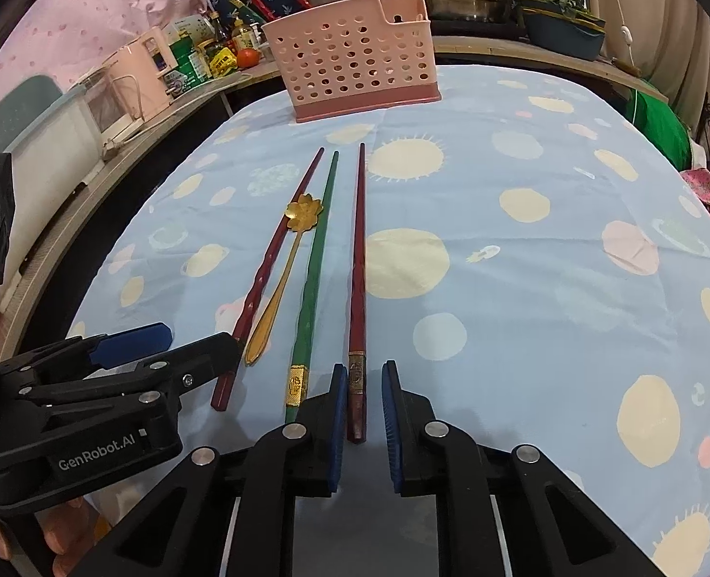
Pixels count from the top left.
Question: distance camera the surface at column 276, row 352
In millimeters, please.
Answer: The depth is 145 millimeters.

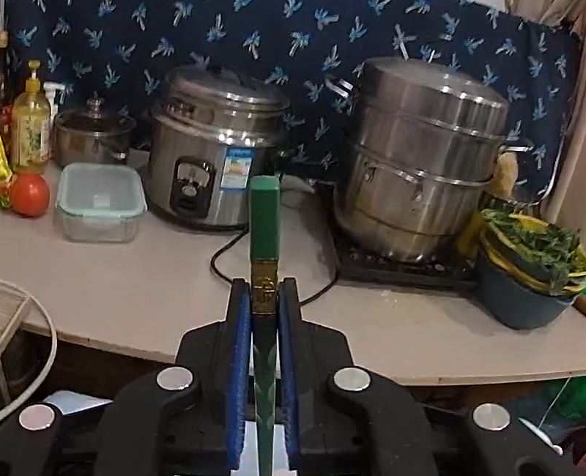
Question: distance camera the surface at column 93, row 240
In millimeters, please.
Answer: The depth is 680 millimeters.

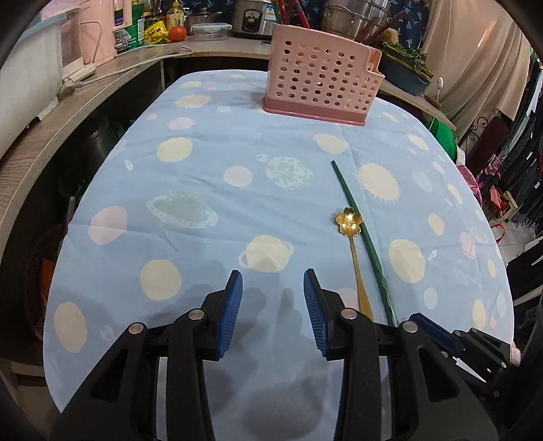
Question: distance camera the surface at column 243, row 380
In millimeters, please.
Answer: The depth is 110 millimeters.

